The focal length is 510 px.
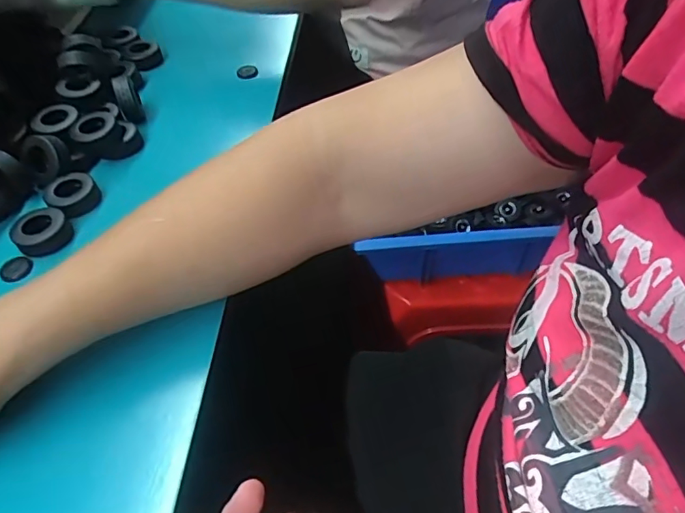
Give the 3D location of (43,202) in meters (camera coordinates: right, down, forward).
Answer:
(-0.238, -0.043, 0.420)

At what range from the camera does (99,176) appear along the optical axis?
1.461 feet

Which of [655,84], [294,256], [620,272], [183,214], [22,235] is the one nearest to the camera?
[655,84]

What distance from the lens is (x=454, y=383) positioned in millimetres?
522

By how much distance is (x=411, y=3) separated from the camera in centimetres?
73.0

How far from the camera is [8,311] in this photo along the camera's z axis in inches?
11.11

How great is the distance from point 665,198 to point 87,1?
0.62 metres

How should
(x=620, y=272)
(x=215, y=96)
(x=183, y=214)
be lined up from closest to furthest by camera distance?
(x=620, y=272)
(x=183, y=214)
(x=215, y=96)

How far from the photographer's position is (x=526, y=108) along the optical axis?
22.7 cm

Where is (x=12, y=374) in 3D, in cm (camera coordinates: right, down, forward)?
(-17.5, 6.3, 27.9)

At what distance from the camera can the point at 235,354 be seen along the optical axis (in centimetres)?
63.9

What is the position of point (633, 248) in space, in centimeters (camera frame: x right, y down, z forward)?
(12.2, -0.3, 20.7)

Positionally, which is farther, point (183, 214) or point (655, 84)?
point (183, 214)

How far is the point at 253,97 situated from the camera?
57.8 cm

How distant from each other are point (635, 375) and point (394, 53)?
0.70 meters

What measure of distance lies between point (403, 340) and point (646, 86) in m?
0.56

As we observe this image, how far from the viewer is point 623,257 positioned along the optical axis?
0.21 metres

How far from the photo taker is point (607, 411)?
0.695ft

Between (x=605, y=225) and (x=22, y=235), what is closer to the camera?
(x=605, y=225)

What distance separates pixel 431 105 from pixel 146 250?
17.1 cm

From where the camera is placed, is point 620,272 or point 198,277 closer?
point 620,272

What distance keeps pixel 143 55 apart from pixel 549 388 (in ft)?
1.83

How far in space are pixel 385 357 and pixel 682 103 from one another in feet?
1.32
